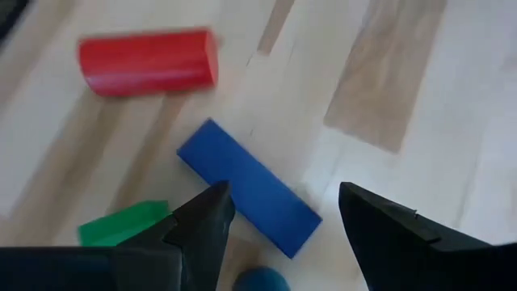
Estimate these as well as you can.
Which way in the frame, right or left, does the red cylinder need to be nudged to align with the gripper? right
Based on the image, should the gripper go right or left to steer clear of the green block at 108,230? right
